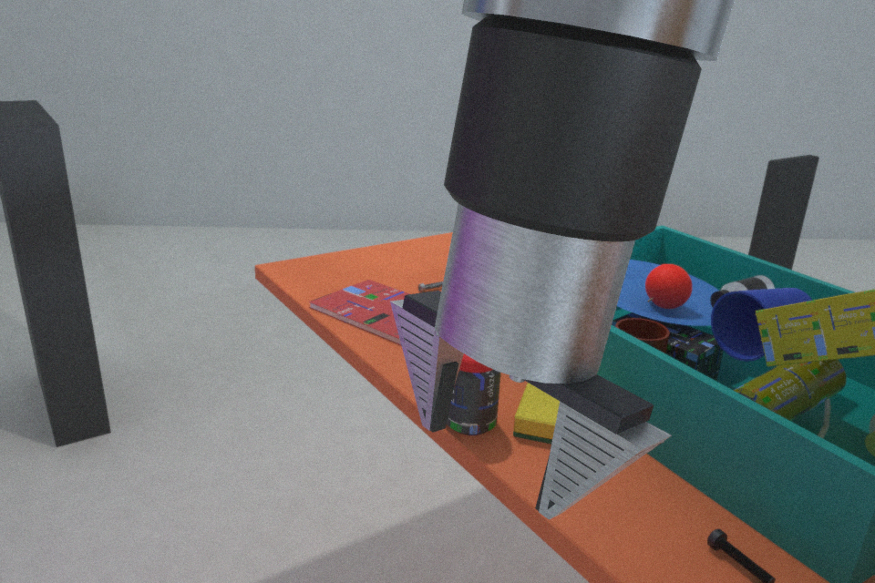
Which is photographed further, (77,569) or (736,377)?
(77,569)

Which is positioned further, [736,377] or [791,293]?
[736,377]

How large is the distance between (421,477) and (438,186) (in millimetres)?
2405

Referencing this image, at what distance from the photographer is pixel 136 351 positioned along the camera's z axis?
2622mm

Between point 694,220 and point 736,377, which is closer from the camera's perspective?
point 736,377

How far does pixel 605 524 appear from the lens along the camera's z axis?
26.45 inches

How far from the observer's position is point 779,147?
4089 millimetres

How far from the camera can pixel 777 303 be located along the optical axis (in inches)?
33.57

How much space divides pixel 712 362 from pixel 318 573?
3.681 feet

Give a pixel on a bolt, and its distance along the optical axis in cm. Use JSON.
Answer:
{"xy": [748, 564], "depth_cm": 61.2}

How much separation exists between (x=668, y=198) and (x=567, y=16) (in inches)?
168.12

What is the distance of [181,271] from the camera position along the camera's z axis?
134.59 inches

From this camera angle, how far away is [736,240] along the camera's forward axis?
13.845 feet

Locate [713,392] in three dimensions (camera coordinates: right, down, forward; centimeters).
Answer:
(27.6, 10.1, 68.8)

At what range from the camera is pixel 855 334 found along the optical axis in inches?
26.98

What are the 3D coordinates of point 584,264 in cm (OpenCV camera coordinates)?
(4.1, -0.7, 19.2)

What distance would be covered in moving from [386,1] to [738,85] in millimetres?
2053

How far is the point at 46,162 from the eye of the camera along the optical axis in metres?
1.780
